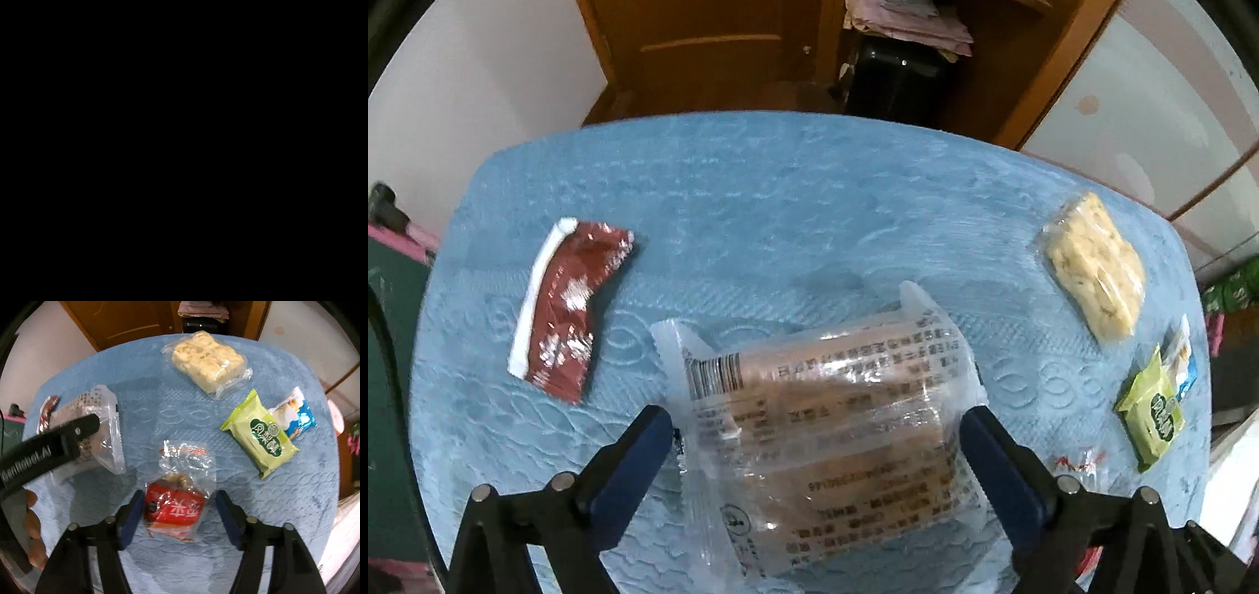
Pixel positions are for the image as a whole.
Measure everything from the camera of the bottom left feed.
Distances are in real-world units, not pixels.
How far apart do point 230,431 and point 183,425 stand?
0.04 metres

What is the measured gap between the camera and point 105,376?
0.477ft

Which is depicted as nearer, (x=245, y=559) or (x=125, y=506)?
(x=245, y=559)

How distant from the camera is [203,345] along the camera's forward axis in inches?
4.25

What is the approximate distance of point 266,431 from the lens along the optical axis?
9.7 centimetres

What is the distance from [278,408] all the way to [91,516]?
22.5cm

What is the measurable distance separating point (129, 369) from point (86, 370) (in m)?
0.10

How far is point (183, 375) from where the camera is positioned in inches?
5.23

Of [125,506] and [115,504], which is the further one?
[115,504]

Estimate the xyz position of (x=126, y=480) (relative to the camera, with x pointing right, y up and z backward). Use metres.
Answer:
(-0.053, -0.023, -0.124)

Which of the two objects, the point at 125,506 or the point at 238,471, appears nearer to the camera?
the point at 125,506

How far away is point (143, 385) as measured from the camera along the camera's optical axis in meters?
0.14

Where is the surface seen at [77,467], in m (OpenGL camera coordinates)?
(-0.118, -0.013, -0.126)

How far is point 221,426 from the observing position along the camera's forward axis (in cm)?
12.1

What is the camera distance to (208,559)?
10.6cm

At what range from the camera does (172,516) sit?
91 millimetres

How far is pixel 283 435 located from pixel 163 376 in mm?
135

